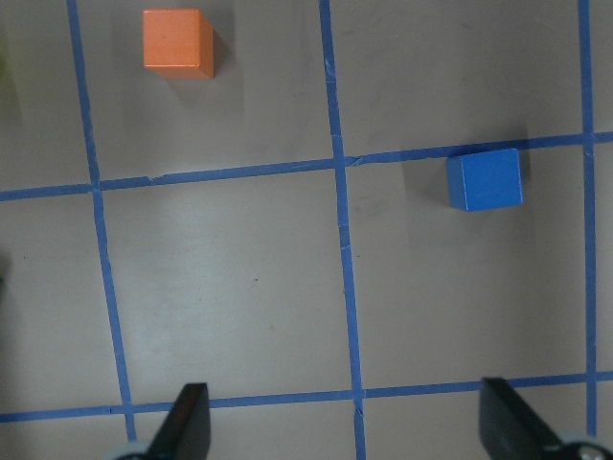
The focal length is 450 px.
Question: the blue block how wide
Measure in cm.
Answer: about 6.2 cm

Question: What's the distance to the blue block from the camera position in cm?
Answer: about 38.3 cm

